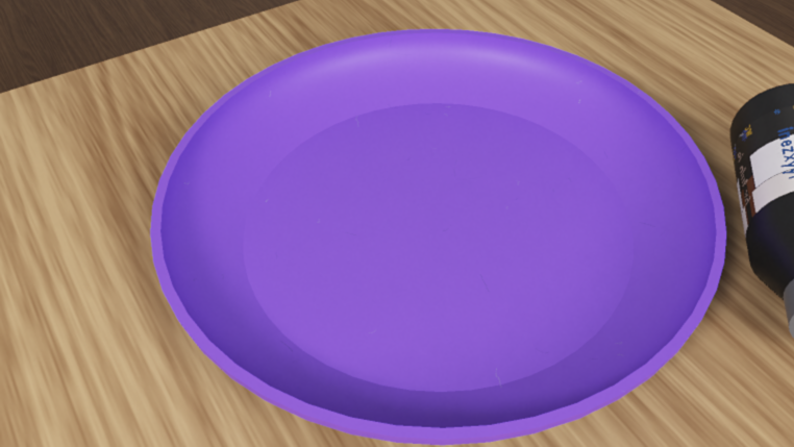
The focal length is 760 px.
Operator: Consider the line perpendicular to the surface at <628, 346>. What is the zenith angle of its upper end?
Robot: 31°
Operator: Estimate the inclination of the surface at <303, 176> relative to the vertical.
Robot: 90°
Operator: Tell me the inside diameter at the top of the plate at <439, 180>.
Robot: 21.1 centimeters
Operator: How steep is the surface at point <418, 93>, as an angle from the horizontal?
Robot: 24°
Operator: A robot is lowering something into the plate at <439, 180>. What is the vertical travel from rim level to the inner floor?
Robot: 2.3 centimeters
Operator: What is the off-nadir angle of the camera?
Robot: 43°
